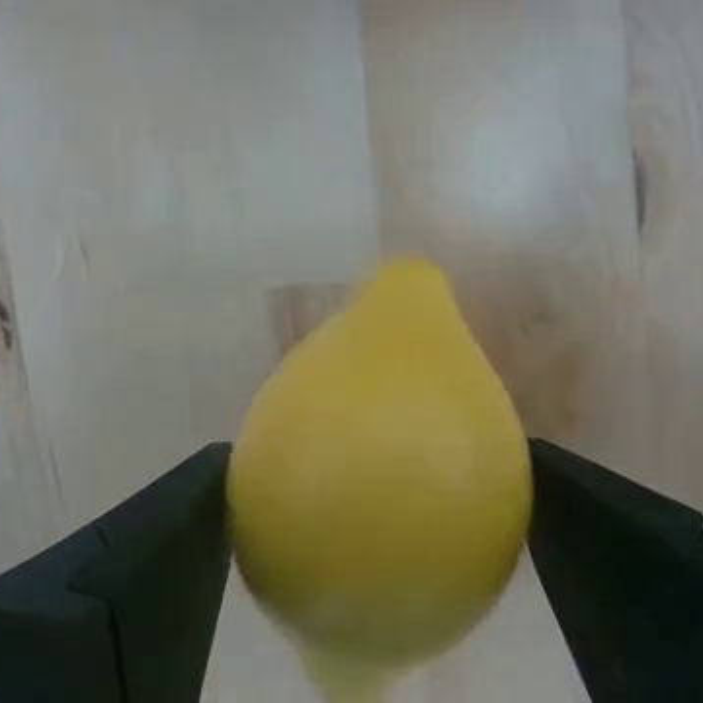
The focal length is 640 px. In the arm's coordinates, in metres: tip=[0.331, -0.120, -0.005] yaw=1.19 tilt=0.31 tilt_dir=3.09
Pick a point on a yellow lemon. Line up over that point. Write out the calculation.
Yellow lemon: at (377, 465)
Where the gripper would land: (378, 463)
Error right in the picture ≈ 0.001 m
Error up in the picture ≈ 0.007 m
Picture right, in the arm's axes = (cos(yaw), sin(yaw)) = (cos(1.19), sin(1.19)) = (0.372, 0.928)
Picture up, in the arm's axes = (-sin(yaw), cos(yaw)) = (-0.928, 0.372)
Move = error right × picture right + error up × picture up = 0.001 × (0.372, 0.928) + 0.007 × (-0.928, 0.372) = (-0.006, 0.004) m
Goal = tip + move = (0.331, -0.120) + (-0.006, 0.004) = (0.325, -0.116) m
Distance to move = √((-0.006)² + 0.004²) = 0.007 m
Lined up before the move (within 0.02 m)? 0.007 < 0.02, so yes
